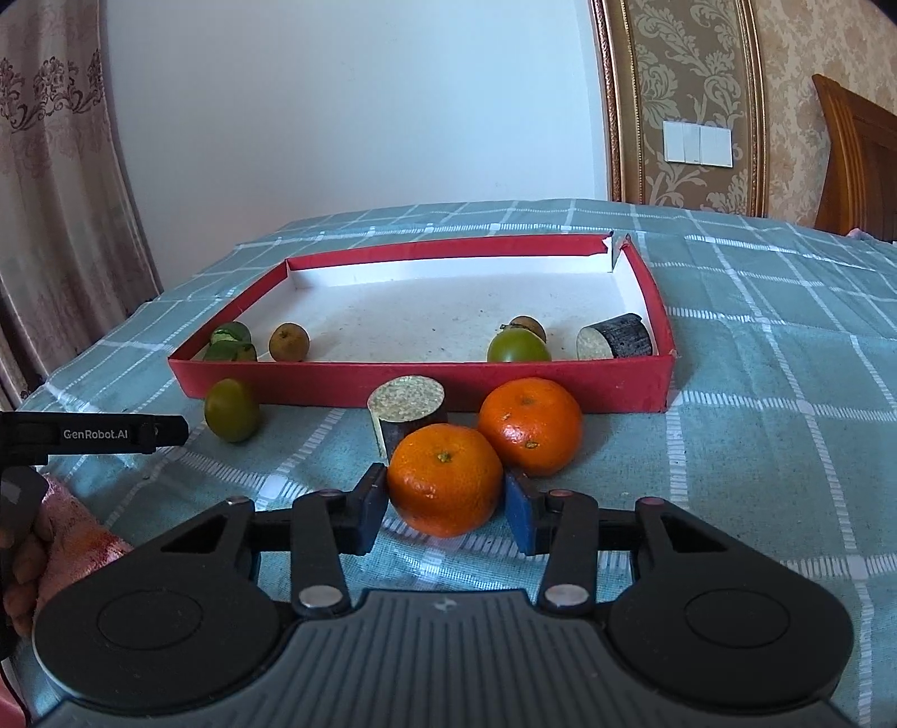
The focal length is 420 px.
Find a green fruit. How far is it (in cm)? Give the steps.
Position in the image: (515, 342)
Opposite edges: (490, 345), (545, 343)
Span in pixels = √((545 − 490)² + (345 − 343)²) = 55 px
Real span ≈ 2.8 cm
Depth = focal length × real span ÷ span in pixels = 420 × 2.8 ÷ 55 = 21.4 cm
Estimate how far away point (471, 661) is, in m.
0.043
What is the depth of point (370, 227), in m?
0.569
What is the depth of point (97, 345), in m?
0.418
